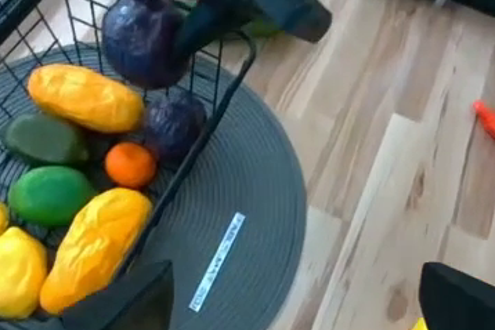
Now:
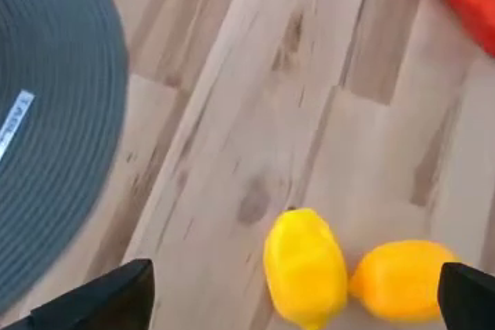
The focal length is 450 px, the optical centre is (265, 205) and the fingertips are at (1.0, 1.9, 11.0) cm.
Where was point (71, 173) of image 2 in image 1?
[272, 271]
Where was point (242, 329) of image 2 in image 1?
out of view
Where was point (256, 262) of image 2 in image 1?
out of view
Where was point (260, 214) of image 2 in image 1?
[402, 314]
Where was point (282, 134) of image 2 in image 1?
[414, 257]
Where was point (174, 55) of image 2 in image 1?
[338, 194]
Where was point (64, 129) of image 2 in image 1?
[266, 239]
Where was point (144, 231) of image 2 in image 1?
[322, 319]
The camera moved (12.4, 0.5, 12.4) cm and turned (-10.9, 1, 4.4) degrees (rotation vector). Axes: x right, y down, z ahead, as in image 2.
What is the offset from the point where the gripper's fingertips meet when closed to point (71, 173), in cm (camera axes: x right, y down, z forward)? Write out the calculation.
Match in image 1: (272, 271)
Lens distortion: small
Corrected for the turn = (272, 271) rotated by (10.9, -1, -4.4) degrees = (266, 185)
Parallax in x = 266 - 71 = 195 px
Pixels from centre = 266 - 265 = 1 px
Depth = (focal length * move right - pixels from centre * move ahead) / parallax = (450 * 12.4 - 1 * 12.4) / 195 = (5580 - 12.4) / 195 = 5567.6 / 195 = 28.6 cm
Right of the camera: about -12.5 cm
Down from the camera: about -2.1 cm
Offset = (right, down, depth) - fingertips = (-12.5, -2.1, 28.6) - (1.0, 1.9, 11.0) = (-13.5, -4.0, 17.6) cm
Between the fingers? no
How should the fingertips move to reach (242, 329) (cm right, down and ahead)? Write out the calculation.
Match in image 1: out of view, so can't triangulate
Depth: about 27.4 cm
Right of the camera = (x - centre x) * depth / focal length = (242 - 265) * 27.4 / 450 = -1.4 cm
Down from the camera = (y - centre y) * depth / focal length = (329 - 205) * 27.4 / 450 = 7.6 cm
Offset = (right, down, depth) - fingertips = (-1.4, 7.6, 27.4) - (1.0, 1.9, 11.0) = (-2.4, 5.7, 16.4) cm
Between the fingers? no
